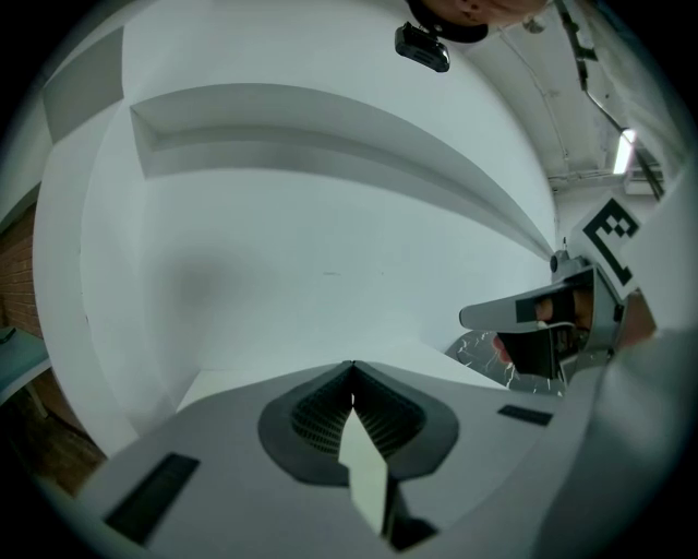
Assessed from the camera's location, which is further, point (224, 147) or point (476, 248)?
point (476, 248)

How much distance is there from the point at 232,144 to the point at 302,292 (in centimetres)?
46.7

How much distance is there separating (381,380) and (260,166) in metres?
0.52

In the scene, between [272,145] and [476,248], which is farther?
[476,248]

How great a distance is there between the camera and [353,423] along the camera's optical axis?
271mm

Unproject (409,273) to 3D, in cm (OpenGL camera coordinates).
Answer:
(21.5, 2.4, -57.7)

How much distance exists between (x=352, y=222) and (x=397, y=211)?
17.5cm

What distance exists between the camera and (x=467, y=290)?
736 mm

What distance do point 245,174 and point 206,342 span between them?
47.2 centimetres

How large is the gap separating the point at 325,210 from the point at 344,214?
5.6 centimetres

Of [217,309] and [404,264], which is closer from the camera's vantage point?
[217,309]

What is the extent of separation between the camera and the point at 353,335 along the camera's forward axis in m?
0.52

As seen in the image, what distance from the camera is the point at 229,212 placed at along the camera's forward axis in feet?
1.15

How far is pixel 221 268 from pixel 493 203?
1320 millimetres

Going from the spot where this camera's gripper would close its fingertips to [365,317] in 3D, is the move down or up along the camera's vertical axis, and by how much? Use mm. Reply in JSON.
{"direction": "down", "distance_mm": 68}

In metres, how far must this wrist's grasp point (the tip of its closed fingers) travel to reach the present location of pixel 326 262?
0.38

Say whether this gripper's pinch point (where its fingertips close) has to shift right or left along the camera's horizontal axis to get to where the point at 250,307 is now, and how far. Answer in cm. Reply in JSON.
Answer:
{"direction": "left", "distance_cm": 27.5}

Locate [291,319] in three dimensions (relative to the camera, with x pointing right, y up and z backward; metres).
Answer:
(-0.165, -0.111, -0.444)

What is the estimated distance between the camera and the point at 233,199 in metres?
0.35

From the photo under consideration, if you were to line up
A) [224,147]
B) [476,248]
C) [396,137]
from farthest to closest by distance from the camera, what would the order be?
1. [476,248]
2. [396,137]
3. [224,147]

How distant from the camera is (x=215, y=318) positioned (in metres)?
0.37

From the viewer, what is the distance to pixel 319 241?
0.45m

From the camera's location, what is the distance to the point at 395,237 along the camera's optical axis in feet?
1.76

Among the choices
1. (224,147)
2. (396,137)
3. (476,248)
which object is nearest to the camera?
(224,147)

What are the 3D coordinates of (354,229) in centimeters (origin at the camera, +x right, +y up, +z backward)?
(1.5, 15.2, -48.3)

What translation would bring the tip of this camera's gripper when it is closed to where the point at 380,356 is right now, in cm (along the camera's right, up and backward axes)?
(9.5, -21.0, -42.4)

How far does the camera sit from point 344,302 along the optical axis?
0.50 metres
